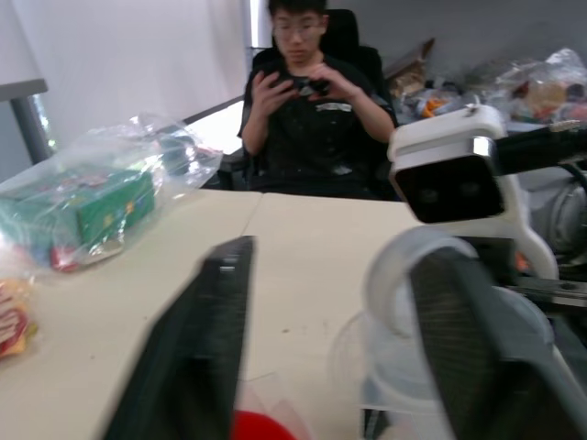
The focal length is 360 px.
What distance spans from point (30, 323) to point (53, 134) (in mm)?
615

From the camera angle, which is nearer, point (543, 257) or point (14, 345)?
point (543, 257)

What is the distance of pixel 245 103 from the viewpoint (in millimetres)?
1062

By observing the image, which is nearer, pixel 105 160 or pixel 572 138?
pixel 572 138

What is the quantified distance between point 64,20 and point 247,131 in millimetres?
489

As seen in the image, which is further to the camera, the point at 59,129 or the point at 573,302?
the point at 59,129

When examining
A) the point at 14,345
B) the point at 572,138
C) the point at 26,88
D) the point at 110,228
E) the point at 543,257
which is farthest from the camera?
the point at 26,88

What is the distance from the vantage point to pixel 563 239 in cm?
22.9

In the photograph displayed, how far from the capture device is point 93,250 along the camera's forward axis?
47.4 centimetres

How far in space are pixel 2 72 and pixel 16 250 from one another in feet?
1.504

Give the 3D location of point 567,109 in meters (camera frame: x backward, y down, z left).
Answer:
(-1.267, -0.399, -0.965)

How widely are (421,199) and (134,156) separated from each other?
1.775 feet

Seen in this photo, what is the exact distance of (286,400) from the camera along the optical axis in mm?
299

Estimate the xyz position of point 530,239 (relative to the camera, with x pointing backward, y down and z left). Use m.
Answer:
(-0.161, 0.008, -0.106)

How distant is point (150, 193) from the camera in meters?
0.577

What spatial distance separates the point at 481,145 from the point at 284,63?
37.08 inches

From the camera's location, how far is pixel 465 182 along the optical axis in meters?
0.150

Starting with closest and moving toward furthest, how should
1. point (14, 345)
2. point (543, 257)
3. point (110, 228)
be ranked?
1. point (543, 257)
2. point (14, 345)
3. point (110, 228)

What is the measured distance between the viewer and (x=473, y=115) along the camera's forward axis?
0.471ft

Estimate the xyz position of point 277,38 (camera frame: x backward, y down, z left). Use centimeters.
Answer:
(-94.0, -47.9, 4.5)

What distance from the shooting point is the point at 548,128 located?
5.50 inches

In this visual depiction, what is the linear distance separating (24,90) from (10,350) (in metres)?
0.634

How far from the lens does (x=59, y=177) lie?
48.0cm
